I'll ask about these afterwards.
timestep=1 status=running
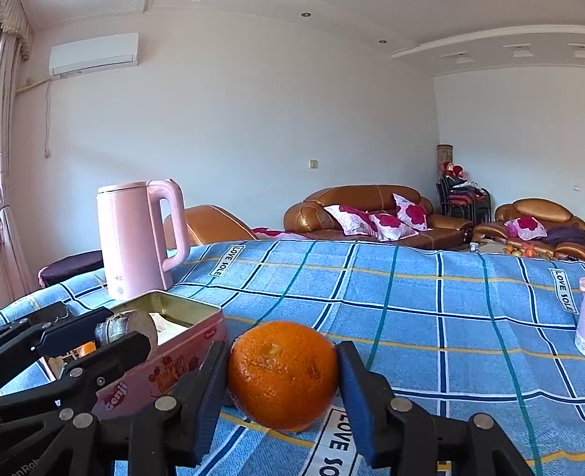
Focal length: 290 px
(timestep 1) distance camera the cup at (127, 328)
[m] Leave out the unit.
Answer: 0.14
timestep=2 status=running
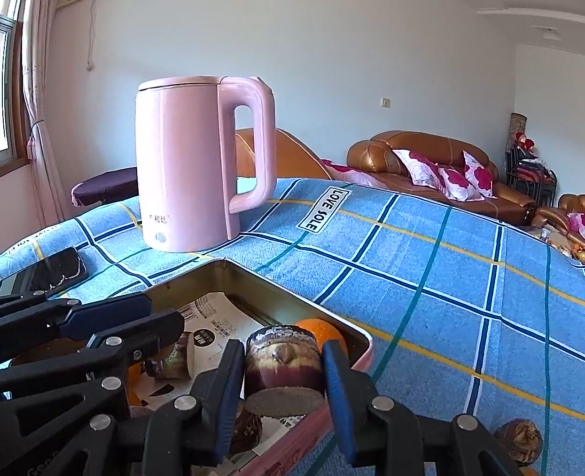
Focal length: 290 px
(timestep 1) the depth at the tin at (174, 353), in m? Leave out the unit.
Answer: 0.24
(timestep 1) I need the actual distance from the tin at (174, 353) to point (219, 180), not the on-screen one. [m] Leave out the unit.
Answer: 2.37
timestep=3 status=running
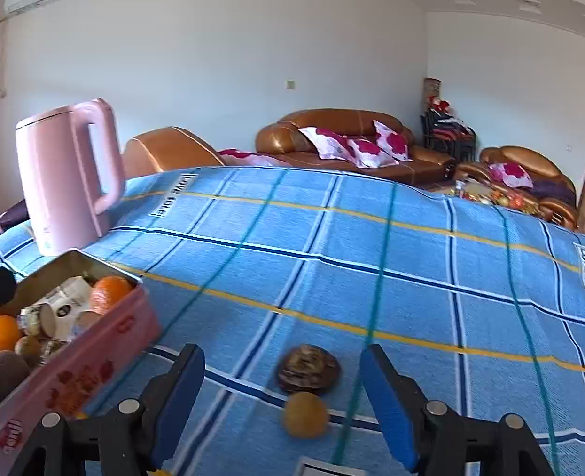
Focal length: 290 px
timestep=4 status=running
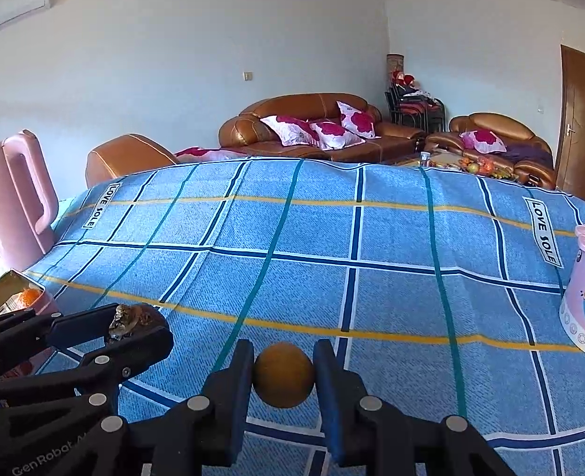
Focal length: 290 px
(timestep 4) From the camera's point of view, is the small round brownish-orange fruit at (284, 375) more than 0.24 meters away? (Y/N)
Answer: N.
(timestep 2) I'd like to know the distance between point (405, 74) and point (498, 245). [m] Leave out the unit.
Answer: 2.78
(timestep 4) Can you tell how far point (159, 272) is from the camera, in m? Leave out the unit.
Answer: 0.26
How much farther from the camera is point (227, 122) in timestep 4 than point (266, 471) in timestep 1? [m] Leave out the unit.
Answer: 2.28
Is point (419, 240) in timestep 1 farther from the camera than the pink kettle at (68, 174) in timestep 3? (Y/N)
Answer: Y.
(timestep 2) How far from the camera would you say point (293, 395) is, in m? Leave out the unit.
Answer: 0.09
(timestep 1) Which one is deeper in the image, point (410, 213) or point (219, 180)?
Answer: point (410, 213)
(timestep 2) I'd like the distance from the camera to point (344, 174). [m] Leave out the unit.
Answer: 1.39
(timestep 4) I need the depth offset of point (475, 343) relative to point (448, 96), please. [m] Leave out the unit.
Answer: -3.06
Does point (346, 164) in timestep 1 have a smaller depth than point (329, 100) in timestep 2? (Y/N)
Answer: N.
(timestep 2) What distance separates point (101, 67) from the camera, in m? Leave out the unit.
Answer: 1.51
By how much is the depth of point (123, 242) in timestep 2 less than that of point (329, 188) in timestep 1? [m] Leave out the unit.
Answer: 2.69
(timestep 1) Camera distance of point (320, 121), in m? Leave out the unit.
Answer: 2.92
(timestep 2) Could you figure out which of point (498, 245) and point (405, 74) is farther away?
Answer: point (405, 74)
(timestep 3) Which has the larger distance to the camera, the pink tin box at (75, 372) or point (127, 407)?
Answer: pink tin box at (75, 372)
